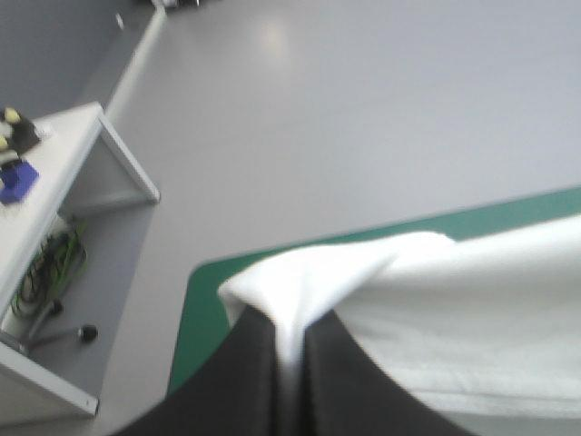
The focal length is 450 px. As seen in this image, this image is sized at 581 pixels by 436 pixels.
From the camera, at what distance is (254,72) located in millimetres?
3160

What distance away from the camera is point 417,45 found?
2.619 m

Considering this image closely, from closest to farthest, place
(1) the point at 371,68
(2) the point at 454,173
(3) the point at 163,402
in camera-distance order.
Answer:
1. (3) the point at 163,402
2. (2) the point at 454,173
3. (1) the point at 371,68

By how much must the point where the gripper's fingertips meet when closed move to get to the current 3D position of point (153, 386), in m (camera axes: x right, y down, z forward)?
(-0.478, 0.653, 1.503)

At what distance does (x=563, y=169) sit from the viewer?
165.0 centimetres

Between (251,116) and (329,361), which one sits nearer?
(329,361)

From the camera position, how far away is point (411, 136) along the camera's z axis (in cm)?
206.3

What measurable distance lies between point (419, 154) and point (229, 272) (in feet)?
4.573

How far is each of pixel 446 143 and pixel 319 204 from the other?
61.2 cm

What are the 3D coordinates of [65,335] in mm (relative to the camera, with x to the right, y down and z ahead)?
(-944, 598, 1937)

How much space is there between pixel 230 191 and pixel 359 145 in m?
0.690

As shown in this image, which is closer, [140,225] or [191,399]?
[191,399]

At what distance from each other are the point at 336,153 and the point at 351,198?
33.5 centimetres

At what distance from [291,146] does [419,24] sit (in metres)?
1.209

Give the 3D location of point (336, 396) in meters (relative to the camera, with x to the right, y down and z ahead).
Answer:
(0.007, 0.030, 0.068)

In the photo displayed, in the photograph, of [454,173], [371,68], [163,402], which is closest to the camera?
[163,402]

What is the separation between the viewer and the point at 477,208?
2.326ft

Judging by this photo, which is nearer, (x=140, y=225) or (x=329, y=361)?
(x=329, y=361)

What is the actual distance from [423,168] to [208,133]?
1.411 m

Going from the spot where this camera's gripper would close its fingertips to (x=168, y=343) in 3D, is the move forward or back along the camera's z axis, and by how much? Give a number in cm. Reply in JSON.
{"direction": "forward", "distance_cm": 161.0}

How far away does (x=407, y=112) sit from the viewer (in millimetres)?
2208

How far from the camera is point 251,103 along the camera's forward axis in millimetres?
2860

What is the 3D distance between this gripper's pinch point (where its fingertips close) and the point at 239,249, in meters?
1.866

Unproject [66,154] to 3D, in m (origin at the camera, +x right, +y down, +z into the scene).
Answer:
(-0.903, -0.168, 1.858)

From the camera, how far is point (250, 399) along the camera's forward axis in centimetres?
6.7

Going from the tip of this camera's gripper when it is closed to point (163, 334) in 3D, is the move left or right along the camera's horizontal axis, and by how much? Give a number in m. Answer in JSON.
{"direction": "left", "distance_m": 0.484}

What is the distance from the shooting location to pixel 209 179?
2.429 metres
